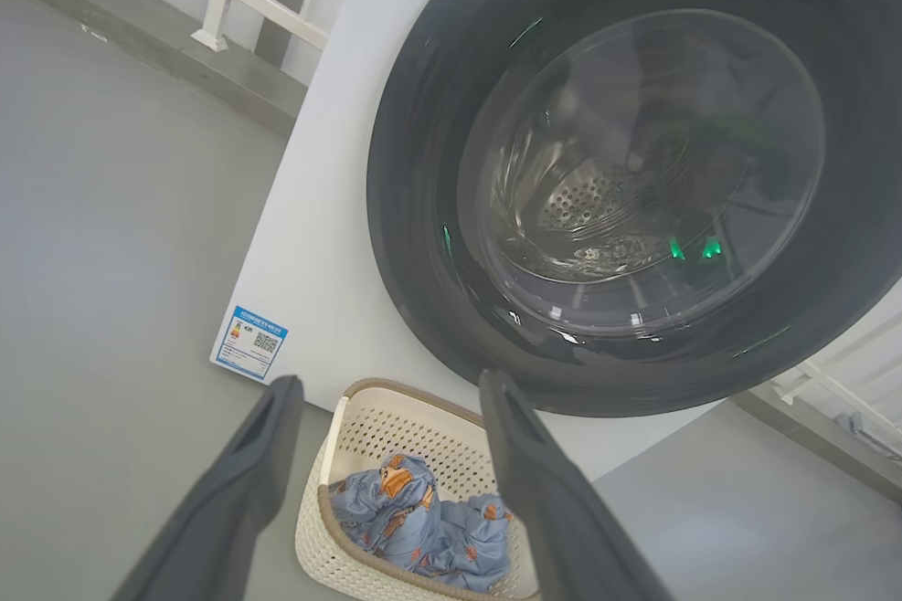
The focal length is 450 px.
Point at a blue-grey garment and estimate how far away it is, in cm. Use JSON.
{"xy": [438, 537], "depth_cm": 50.3}
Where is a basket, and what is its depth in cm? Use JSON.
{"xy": [389, 420], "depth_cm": 57.1}
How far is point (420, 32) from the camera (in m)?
0.32
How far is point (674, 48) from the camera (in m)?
0.33
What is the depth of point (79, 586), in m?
0.37
